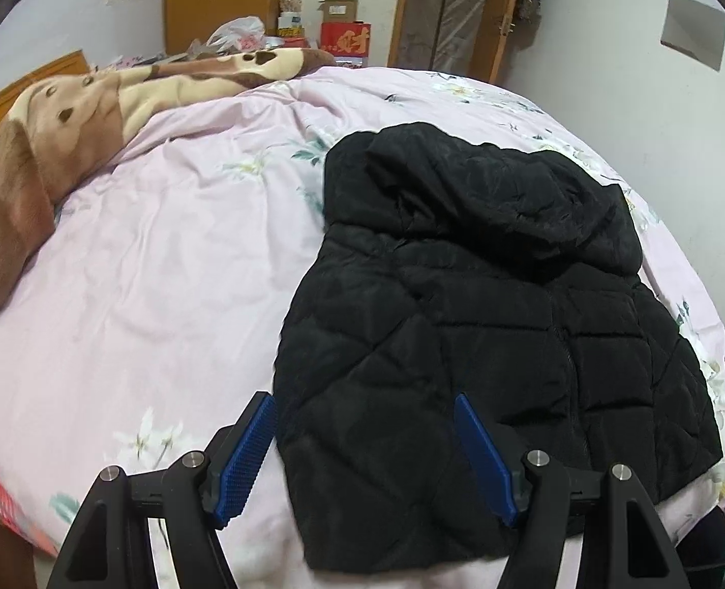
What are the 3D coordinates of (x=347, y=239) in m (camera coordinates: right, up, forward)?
(-0.016, 0.056, 0.320)

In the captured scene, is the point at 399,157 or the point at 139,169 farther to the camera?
the point at 139,169

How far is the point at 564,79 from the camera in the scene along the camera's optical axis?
135.9 centimetres

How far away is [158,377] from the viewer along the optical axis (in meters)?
0.228

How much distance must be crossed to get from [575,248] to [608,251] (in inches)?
3.12

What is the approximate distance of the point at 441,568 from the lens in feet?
0.480

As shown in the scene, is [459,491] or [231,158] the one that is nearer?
[459,491]

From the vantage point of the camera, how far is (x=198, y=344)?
25.6 cm

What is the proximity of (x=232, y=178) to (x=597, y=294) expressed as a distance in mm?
521

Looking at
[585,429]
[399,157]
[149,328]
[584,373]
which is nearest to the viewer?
[585,429]

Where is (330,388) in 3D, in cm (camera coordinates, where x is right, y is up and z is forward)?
(-2.2, -6.4, 20.7)

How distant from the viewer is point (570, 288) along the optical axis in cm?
29.6

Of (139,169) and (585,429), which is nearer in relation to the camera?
(585,429)

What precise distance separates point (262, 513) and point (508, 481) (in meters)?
0.181

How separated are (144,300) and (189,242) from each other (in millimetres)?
98

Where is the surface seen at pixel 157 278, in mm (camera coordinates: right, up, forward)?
(-237, 21, 307)

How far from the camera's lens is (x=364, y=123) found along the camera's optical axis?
587 mm

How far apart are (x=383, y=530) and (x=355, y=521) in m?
0.017

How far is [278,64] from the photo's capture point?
0.791m

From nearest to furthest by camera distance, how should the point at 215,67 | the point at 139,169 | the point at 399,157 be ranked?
the point at 399,157 < the point at 139,169 < the point at 215,67

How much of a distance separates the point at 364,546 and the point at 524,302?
0.249 metres

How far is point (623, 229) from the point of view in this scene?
341mm

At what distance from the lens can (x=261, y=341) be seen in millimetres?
264
